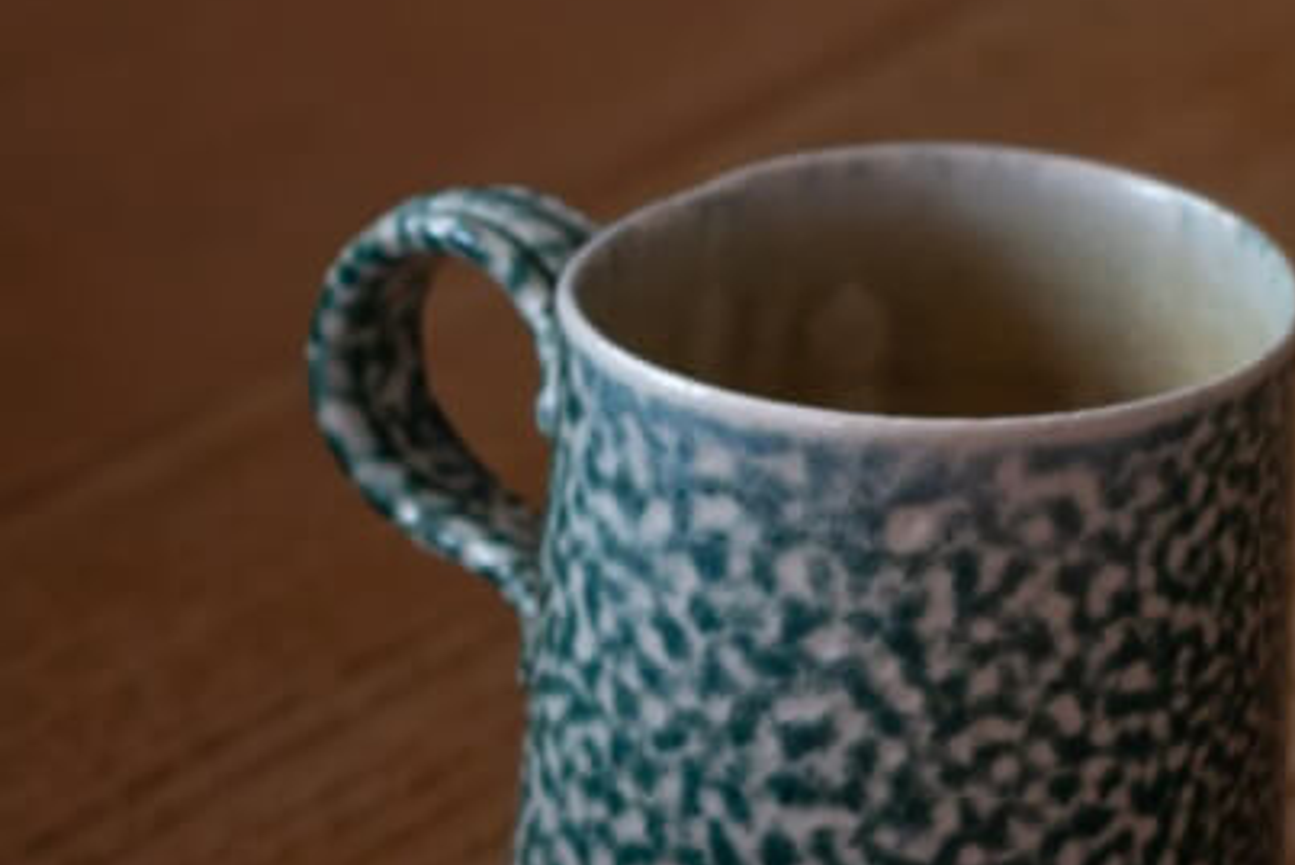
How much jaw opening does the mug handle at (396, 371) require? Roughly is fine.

~1 inch

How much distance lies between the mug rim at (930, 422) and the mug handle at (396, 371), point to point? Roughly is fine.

~4 inches

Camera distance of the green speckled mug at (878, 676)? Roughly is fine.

~30 inches

